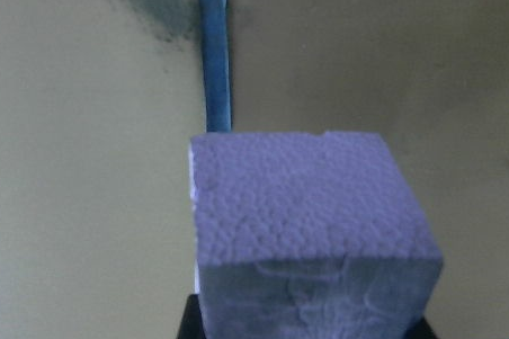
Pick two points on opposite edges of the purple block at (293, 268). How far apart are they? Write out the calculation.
True size ≈ 5.4 cm
Edges: (200, 270), (440, 265)
Size in pixels = √((440 − 200)² + (270 − 265)²) = 240 px
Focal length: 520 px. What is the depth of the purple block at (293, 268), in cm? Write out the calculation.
Distance from the camera = focal length × true size / size in pixels = 520 × 5.4 / 240 = 11.7 cm
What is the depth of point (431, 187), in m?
0.212
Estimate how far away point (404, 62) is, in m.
0.181
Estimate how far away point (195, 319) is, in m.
0.136
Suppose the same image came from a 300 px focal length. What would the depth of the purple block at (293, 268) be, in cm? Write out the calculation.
Distance from the camera = focal length × true size / size in pixels = 300 × 5.4 / 240 = 6.8 cm
